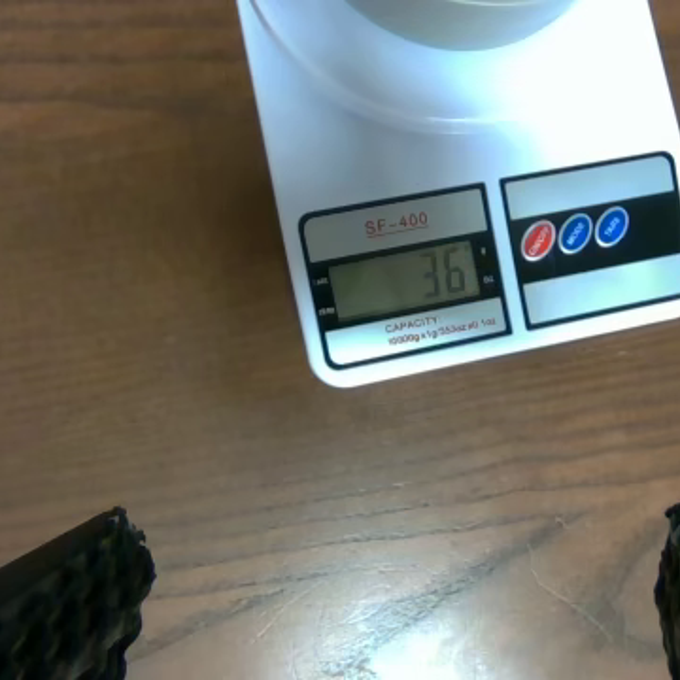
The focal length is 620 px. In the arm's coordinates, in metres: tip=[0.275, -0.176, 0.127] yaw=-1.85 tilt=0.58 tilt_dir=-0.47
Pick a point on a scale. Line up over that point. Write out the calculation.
Scale: at (476, 167)
Where the gripper would land: (362, 472)
Error right in the image ~ 0.037 m
Error up in the image ~ 0.110 m
Image right, in the arm's axes = (cos(yaw), sin(yaw)) = (cos(-1.85), sin(-1.85)) = (-0.276, -0.961)
Image up, in the arm's axes = (-sin(yaw), cos(yaw)) = (0.961, -0.276)
Move = error right * image right + error up * image up = 0.037 * (-0.276, -0.961) + 0.110 * (0.961, -0.276) = (0.095, -0.066) m
New position = tip + move = (0.275, -0.176) + (0.095, -0.066) = (0.370, -0.242) m
Distance to move = sqrt(0.095**2 + (-0.066)**2) = 0.116 m
Lined up before the move (within 0.02 m)? 0.116 >= 0.02, so no
